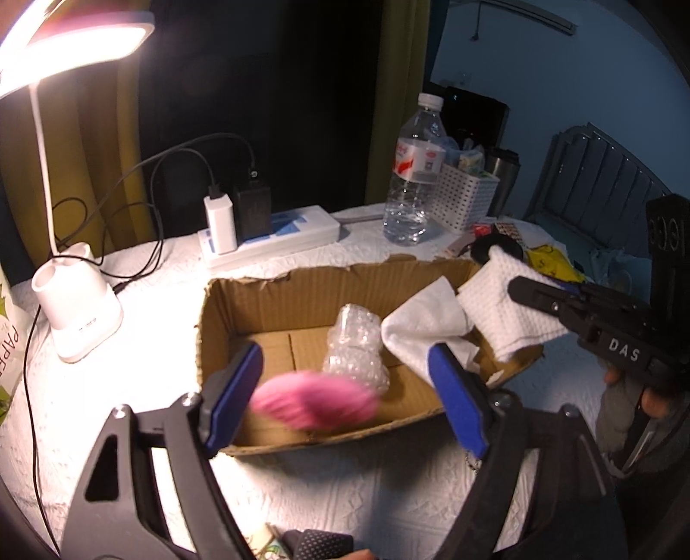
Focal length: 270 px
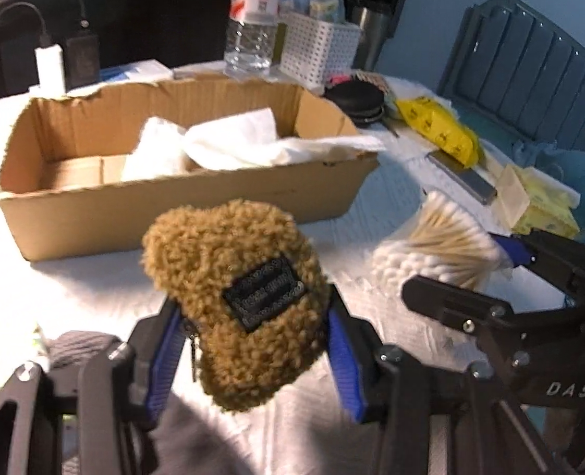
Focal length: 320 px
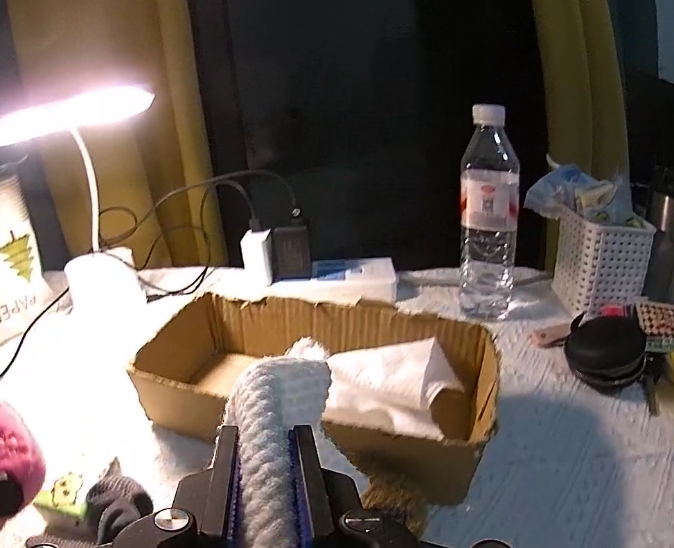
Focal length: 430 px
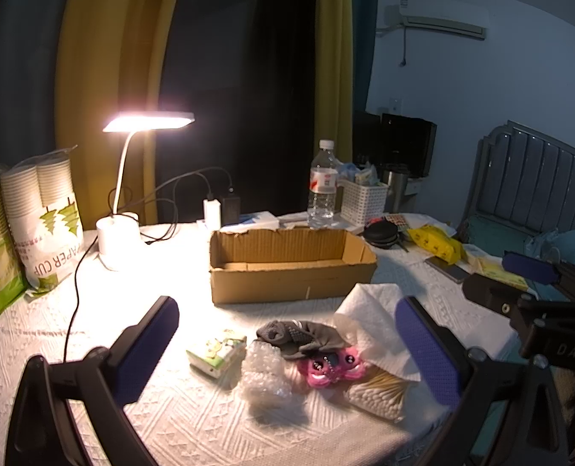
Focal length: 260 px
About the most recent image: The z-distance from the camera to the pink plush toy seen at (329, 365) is 10 inches.
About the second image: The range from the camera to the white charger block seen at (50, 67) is 9 inches.
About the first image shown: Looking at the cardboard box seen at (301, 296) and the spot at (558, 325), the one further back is the cardboard box seen at (301, 296).
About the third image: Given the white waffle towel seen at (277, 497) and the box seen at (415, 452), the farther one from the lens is the box.
